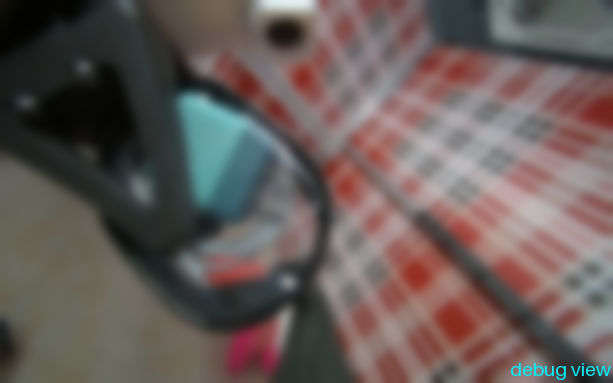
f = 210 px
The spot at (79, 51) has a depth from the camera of 7.2 cm.
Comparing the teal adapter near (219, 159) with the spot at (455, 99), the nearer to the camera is the teal adapter near (219, 159).
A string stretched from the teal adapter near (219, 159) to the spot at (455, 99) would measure 79.8 cm.
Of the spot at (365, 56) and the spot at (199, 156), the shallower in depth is the spot at (199, 156).
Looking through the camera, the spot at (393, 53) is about 79.1 cm away.
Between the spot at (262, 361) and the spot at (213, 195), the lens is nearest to the spot at (213, 195).
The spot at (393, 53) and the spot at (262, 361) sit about 95.5 cm from each other.
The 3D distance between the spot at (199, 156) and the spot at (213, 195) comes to 1.6 cm.
